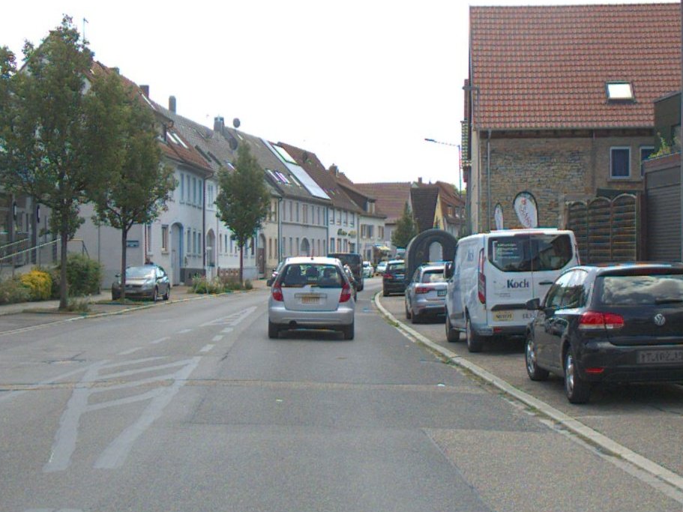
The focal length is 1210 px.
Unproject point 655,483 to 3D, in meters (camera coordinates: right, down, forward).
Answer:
(2.29, 1.58, 8.89)

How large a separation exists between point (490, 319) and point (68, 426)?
10.5 m

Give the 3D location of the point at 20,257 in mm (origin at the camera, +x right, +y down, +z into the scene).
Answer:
(-13415, 71, 50248)

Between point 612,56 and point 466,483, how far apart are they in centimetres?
5058

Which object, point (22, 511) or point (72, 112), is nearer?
point (22, 511)

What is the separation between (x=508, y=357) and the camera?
19942 mm

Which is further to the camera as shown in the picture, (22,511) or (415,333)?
(415,333)

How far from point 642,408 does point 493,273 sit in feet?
23.9

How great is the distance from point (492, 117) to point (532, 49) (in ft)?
15.5

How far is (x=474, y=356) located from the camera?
2044 centimetres

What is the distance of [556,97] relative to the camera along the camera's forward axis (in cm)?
5518

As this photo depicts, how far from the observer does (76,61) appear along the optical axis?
129 feet

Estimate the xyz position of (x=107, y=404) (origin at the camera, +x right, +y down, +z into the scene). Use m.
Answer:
(-2.52, 1.52, 12.97)

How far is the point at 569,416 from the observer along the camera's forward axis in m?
12.7

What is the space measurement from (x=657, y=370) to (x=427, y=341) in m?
12.4

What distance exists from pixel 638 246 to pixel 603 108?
2685cm

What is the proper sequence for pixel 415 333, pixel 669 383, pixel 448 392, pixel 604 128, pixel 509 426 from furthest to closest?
pixel 604 128 > pixel 415 333 > pixel 448 392 > pixel 669 383 > pixel 509 426

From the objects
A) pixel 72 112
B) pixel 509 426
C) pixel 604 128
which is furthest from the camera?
pixel 604 128

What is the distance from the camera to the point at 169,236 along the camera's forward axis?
65633mm

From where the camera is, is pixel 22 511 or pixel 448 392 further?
pixel 448 392

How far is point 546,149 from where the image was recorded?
54.4 metres

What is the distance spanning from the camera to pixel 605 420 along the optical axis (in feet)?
40.2

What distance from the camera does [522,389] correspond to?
1541 cm
